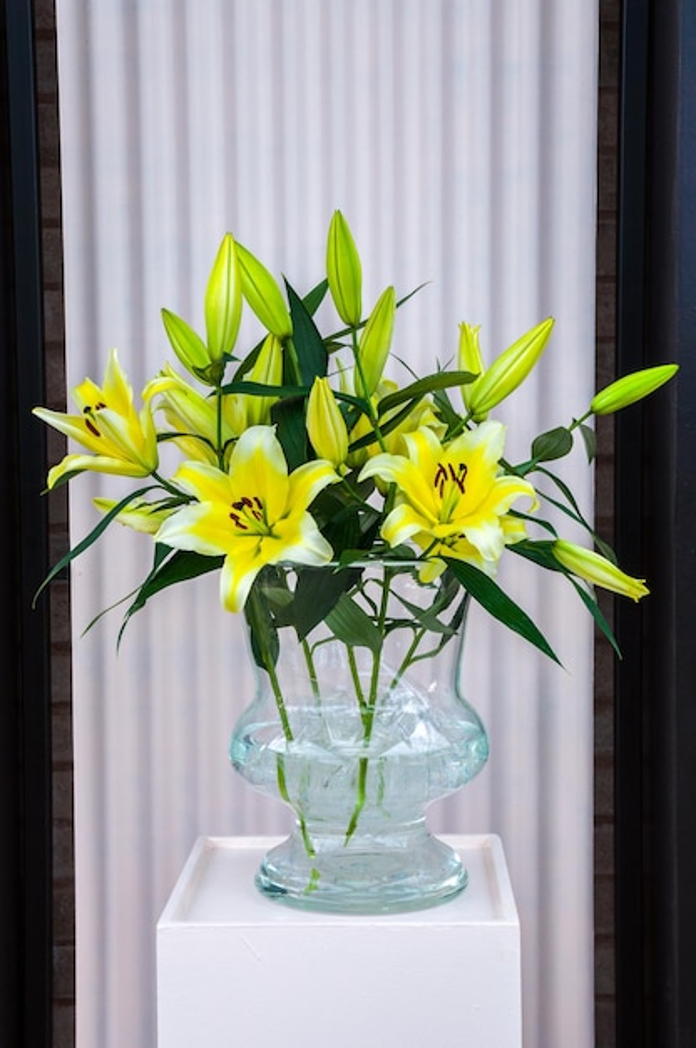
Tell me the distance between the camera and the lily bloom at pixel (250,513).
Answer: 1.70 metres or so.
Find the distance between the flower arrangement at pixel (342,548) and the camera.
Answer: Roughly 1.76 metres from the viewpoint.
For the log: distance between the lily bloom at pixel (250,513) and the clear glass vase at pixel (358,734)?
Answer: It comes to 0.25 metres.
